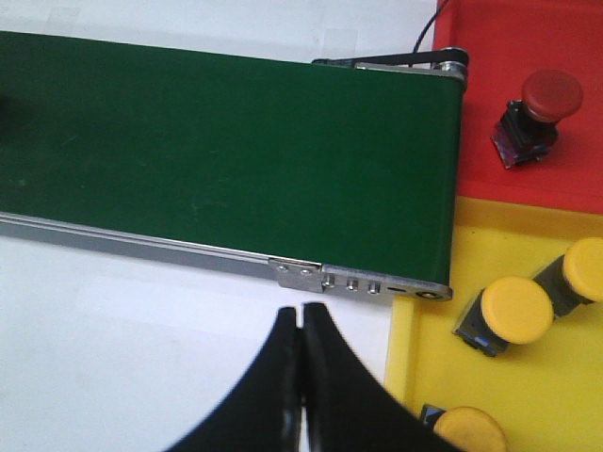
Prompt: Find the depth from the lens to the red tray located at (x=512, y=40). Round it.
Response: Roughly 42 cm.

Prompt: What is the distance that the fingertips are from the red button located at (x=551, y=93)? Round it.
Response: Roughly 28 cm.

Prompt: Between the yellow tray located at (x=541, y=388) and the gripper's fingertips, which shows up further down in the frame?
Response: The yellow tray located at (x=541, y=388).

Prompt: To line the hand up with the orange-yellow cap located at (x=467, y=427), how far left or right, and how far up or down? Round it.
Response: Right by 8 cm, down by 12 cm.

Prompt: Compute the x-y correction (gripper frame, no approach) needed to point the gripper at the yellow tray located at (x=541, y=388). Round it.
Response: Right by 16 cm, down by 15 cm.

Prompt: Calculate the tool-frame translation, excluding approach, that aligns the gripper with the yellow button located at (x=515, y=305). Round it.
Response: Right by 12 cm, down by 7 cm.

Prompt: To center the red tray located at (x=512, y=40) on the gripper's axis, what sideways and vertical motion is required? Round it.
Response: Right by 18 cm, up by 7 cm.

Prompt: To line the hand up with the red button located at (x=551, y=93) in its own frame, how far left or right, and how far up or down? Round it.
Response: Right by 16 cm, up by 4 cm.

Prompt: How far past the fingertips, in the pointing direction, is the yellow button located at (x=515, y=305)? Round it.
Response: Roughly 13 cm.

